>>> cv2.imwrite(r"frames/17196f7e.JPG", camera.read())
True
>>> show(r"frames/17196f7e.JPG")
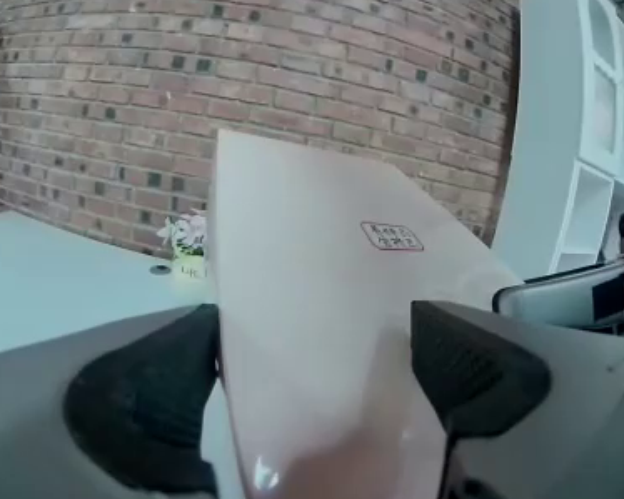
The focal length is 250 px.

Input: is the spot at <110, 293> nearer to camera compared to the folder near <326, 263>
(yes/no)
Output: No.
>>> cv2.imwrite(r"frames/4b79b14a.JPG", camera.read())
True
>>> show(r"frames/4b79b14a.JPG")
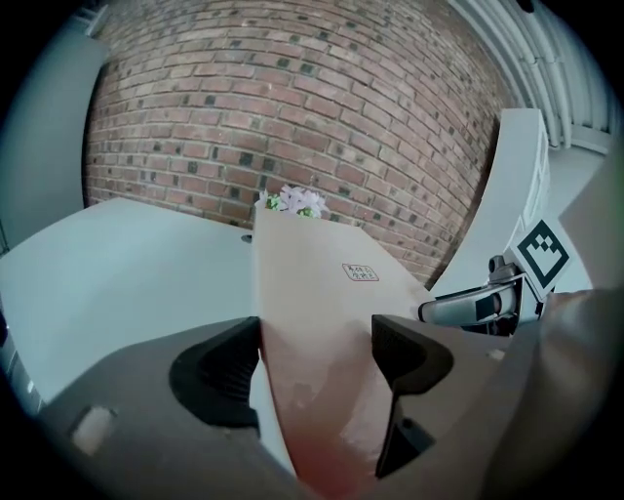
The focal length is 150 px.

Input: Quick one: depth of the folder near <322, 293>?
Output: I'd say 114 mm.
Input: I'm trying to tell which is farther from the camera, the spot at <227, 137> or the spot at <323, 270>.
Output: The spot at <227, 137> is farther.
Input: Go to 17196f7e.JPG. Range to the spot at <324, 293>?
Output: I'd say 107 mm.
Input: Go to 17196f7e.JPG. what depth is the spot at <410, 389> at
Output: About 93 mm.
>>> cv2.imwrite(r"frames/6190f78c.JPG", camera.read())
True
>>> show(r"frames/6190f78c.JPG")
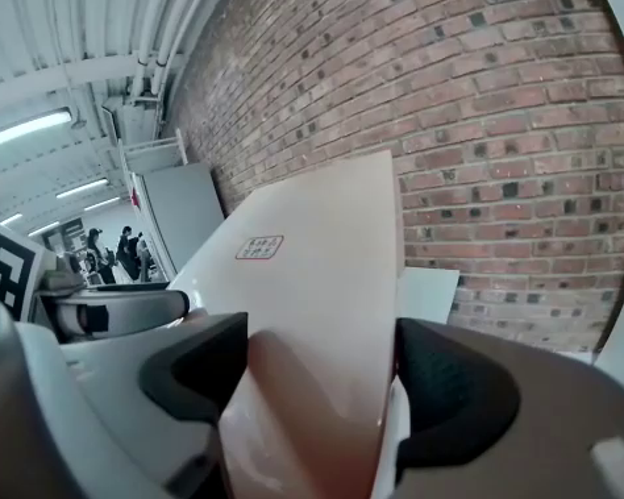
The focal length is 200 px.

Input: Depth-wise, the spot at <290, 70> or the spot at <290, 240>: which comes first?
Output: The spot at <290, 240>, it seems.
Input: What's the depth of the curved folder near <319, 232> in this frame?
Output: I'd estimate 121 mm.
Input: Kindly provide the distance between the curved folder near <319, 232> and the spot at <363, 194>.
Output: I'd say 39 mm.
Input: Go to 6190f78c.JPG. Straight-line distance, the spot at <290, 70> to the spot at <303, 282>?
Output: Around 922 mm.
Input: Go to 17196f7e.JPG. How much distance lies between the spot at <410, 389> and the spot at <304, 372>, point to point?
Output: 42 mm or so.
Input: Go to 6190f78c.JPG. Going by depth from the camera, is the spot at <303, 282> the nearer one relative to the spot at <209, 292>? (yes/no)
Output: Yes.
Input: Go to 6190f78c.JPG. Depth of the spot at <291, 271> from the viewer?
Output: 113 mm, roughly.
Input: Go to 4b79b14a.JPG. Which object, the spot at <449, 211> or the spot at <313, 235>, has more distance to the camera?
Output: Probably the spot at <449, 211>.
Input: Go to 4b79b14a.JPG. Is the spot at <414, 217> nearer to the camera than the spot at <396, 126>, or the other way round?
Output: It looks like the spot at <396, 126> is nearer.
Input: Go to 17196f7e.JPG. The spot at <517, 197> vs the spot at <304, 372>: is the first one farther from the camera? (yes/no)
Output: Yes.
